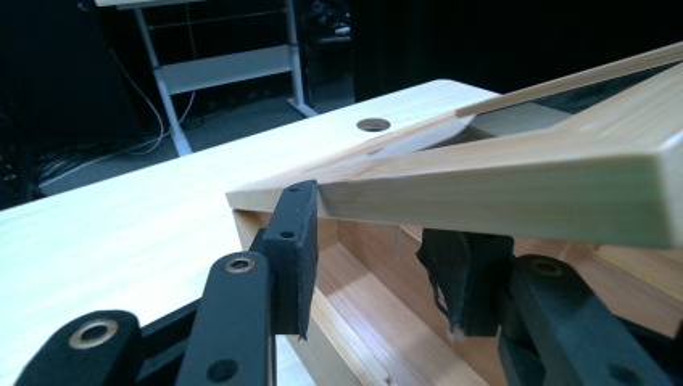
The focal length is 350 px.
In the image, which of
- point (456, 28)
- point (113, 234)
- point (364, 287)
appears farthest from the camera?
point (456, 28)

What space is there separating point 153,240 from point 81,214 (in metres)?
0.107

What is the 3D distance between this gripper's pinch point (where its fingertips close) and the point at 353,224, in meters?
0.159

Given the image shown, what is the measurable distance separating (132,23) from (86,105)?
0.451 meters

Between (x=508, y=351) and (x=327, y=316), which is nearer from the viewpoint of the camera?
(x=508, y=351)

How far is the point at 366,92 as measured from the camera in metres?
1.703

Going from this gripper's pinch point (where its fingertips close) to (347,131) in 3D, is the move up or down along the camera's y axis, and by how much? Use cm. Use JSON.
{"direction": "up", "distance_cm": 9.7}

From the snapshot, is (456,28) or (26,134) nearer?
(456,28)

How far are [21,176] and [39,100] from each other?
0.392 metres

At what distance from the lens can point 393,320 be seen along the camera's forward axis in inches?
9.63

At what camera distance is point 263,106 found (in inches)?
90.07

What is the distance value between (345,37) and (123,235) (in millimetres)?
1993

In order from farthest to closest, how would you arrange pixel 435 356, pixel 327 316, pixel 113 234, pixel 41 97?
pixel 41 97 → pixel 113 234 → pixel 435 356 → pixel 327 316

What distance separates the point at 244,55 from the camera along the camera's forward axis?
1.920 meters

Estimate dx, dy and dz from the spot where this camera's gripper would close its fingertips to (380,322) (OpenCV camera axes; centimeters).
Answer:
(1.8, 8.3, 13.1)

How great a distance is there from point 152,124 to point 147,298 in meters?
1.974

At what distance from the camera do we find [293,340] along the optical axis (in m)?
0.223

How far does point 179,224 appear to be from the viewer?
347mm

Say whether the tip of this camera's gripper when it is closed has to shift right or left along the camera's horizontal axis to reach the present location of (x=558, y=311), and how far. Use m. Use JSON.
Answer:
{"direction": "right", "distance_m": 0.027}

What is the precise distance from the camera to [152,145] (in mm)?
1885

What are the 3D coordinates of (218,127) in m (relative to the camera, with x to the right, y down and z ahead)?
(-0.722, -0.383, 2.041)

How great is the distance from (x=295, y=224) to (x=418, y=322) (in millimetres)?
193

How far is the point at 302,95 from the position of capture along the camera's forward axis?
2.089 m

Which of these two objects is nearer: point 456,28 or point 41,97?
point 456,28

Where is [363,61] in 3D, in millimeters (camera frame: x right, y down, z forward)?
(100, -612, 1623)

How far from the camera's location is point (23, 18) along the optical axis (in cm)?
139.7

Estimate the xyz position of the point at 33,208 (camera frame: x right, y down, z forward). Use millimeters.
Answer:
(-337, 16, 378)
